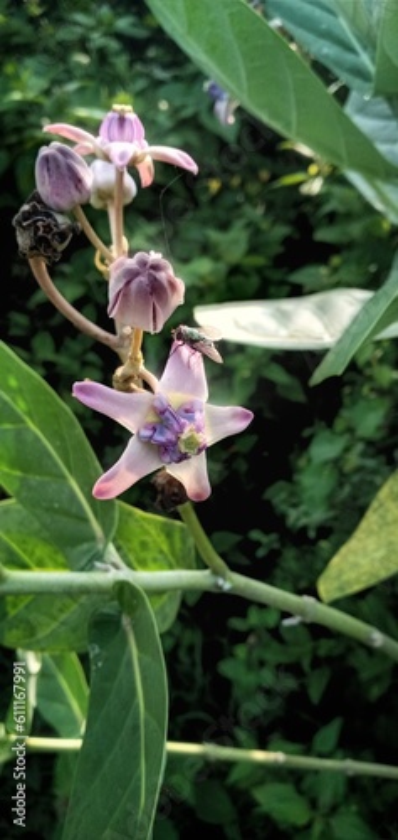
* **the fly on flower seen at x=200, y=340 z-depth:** 13 inches
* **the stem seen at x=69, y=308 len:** 1 inch
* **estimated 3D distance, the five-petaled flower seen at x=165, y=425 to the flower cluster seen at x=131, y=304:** 1 inch
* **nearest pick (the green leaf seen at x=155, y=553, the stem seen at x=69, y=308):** the stem
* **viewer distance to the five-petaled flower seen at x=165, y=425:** 13 inches
